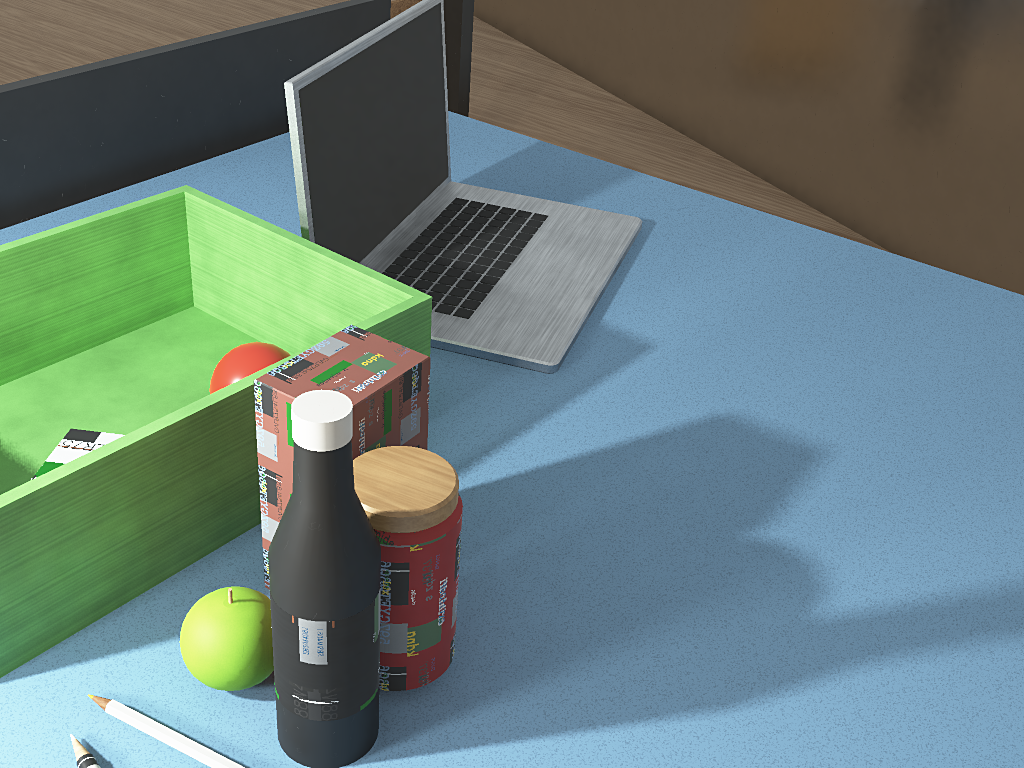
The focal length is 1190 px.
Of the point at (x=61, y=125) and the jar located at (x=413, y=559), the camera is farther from the point at (x=61, y=125).
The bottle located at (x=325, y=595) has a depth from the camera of 0.6 meters.
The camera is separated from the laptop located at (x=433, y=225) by 1.3 meters.
